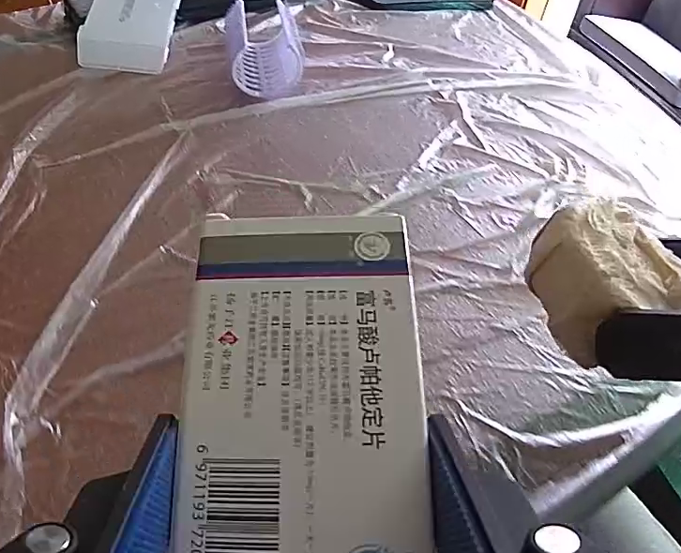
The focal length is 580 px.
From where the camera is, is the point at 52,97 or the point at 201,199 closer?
the point at 201,199

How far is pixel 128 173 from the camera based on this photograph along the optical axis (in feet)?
0.82

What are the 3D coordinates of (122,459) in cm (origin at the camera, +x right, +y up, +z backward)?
(-6.7, -5.7, -16.4)

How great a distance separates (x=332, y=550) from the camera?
3.76 inches

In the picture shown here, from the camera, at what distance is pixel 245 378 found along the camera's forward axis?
0.11m

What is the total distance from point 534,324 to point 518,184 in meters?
0.10

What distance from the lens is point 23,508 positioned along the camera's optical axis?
14.5 centimetres

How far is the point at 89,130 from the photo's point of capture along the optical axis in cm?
26.8

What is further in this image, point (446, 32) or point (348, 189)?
point (446, 32)

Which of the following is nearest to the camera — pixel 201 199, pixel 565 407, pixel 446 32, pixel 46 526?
pixel 46 526

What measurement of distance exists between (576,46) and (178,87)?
363mm

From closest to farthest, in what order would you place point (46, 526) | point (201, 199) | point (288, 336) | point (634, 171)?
1. point (46, 526)
2. point (288, 336)
3. point (201, 199)
4. point (634, 171)

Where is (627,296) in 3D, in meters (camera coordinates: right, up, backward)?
(0.072, -0.005, -0.132)

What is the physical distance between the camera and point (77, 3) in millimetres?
346

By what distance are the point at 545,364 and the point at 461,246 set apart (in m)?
0.07

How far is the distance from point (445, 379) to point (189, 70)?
0.23 m

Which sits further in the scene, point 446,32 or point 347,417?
point 446,32

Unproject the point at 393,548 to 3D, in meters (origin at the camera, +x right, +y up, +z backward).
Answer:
(0.010, -0.049, -0.096)

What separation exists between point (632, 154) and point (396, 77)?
16.8cm

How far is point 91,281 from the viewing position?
207 mm

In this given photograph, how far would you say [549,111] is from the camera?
1.195ft

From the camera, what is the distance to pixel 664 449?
179mm

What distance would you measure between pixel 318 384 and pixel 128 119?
0.727 feet
